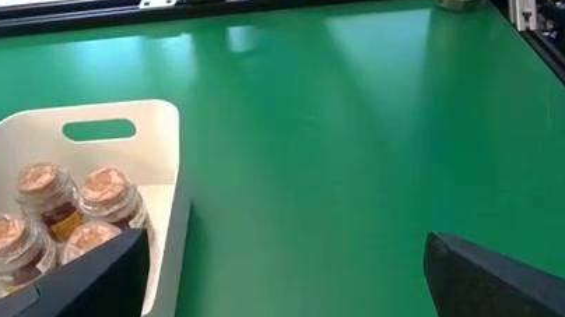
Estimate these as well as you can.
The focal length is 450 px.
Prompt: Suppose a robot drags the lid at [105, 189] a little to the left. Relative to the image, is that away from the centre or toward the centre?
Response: away from the centre

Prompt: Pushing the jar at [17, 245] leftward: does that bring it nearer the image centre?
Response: no

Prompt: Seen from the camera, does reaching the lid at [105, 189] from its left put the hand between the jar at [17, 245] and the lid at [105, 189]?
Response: yes

